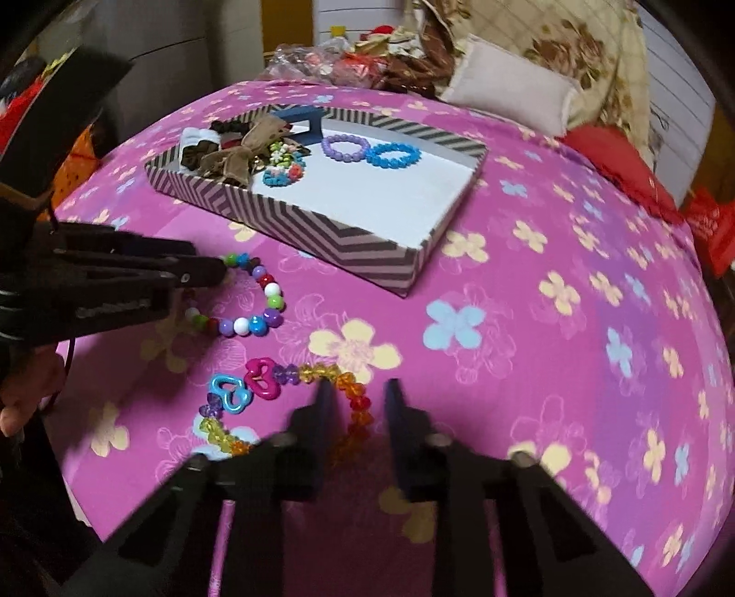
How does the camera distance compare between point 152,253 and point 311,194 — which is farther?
point 311,194

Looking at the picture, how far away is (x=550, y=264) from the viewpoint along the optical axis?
0.189 metres

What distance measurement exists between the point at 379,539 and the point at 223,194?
232 millimetres

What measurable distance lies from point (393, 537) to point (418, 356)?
9.0 cm

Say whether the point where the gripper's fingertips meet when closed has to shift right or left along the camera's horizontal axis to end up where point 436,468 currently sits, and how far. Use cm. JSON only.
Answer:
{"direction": "right", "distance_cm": 2.3}

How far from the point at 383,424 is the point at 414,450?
0.047m

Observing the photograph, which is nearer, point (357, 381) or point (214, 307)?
point (357, 381)

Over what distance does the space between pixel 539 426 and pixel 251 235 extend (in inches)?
8.91

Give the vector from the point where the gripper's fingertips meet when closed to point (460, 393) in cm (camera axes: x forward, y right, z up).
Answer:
(0.1, 5.2, -0.3)

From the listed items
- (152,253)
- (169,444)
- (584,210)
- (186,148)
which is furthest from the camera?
(584,210)

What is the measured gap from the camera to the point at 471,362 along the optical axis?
0.459ft

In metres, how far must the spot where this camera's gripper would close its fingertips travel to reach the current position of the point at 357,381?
0.006

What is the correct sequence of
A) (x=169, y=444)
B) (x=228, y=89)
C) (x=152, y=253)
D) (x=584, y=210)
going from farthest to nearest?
(x=228, y=89) > (x=584, y=210) > (x=152, y=253) > (x=169, y=444)

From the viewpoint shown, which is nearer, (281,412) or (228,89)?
(281,412)

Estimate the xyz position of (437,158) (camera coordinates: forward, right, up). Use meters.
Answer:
(0.281, 0.097, 0.182)

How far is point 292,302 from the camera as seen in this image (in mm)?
161

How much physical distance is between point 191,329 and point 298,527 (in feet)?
0.405

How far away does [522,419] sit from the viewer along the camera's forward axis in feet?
0.392

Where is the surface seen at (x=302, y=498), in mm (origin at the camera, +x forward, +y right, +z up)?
(61, -13, -48)

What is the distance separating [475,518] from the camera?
0.152ft

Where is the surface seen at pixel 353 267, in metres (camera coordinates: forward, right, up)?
(0.167, 0.000, 0.028)

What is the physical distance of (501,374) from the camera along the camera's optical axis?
0.135 meters

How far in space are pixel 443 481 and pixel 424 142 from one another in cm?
33.6

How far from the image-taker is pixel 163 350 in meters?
0.139

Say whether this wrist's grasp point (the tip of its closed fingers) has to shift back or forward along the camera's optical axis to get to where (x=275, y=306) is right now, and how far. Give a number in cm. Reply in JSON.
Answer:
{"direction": "forward", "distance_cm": 2.5}

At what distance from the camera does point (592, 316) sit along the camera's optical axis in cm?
15.9

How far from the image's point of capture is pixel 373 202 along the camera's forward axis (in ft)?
0.723
